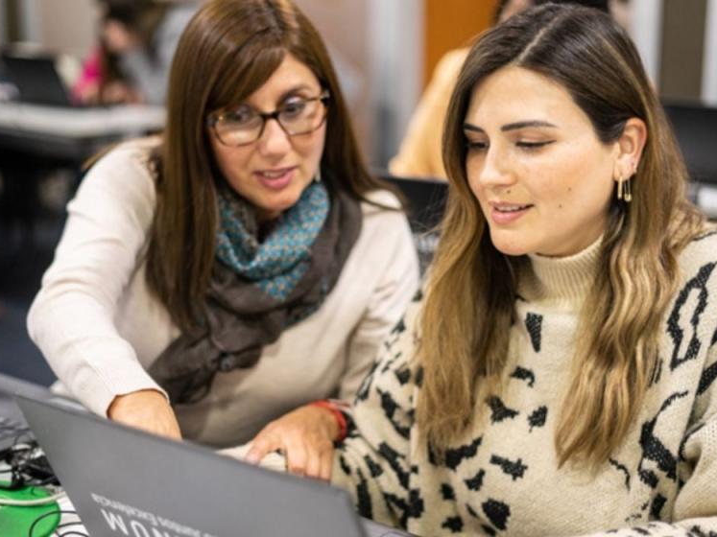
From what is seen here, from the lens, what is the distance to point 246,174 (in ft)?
5.60

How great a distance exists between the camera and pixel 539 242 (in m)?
1.31

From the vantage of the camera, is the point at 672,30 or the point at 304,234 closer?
the point at 304,234

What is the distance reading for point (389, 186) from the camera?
6.44ft

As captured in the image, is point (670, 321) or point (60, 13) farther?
point (60, 13)

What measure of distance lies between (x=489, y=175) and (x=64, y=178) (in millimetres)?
5124

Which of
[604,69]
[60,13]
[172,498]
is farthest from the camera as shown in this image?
[60,13]

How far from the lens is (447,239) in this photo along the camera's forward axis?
1.46 meters

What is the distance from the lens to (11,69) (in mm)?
5164

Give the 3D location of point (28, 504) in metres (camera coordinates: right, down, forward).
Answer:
(-0.41, 0.29, 1.37)

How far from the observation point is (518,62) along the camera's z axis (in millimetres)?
1277

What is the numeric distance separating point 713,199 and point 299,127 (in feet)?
5.50

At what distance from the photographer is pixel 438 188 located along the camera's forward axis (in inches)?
87.9

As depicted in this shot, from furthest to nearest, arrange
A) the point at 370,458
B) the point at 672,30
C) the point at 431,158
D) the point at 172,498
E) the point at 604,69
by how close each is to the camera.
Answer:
the point at 672,30 > the point at 431,158 > the point at 370,458 > the point at 604,69 > the point at 172,498

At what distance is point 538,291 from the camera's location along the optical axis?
56.0 inches

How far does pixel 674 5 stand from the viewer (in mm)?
4771

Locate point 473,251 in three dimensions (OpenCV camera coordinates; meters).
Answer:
(0.15, -0.02, 1.43)

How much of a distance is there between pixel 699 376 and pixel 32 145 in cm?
407

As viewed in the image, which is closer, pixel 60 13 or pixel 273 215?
pixel 273 215

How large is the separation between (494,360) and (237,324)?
477 mm

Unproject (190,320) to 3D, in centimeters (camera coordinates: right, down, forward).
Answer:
(-26, 8, 174)

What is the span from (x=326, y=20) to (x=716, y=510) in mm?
4788

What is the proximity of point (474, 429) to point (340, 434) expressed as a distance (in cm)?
26
